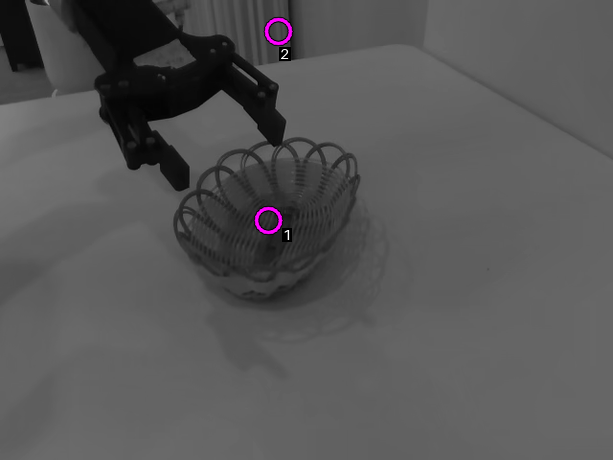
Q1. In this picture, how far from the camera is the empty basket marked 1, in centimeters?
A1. From where the picture was taken, the empty basket marked 1 is about 45.2 cm away.

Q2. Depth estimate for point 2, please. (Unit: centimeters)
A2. From where the picture was taken, point 2 is about 162.1 cm away.

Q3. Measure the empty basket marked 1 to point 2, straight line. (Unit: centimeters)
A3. Going straight from the empty basket marked 1 to point 2 covers 129.3 cm.

